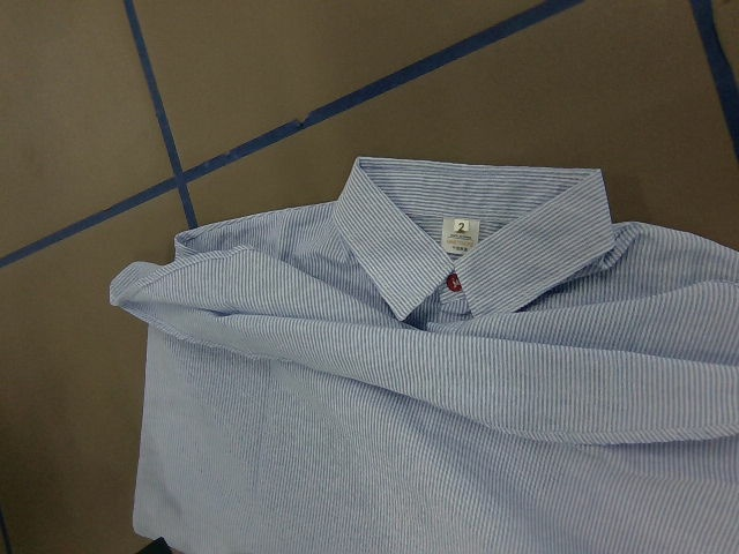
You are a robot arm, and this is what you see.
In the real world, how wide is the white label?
The breadth of the white label is about 0.9 inches.
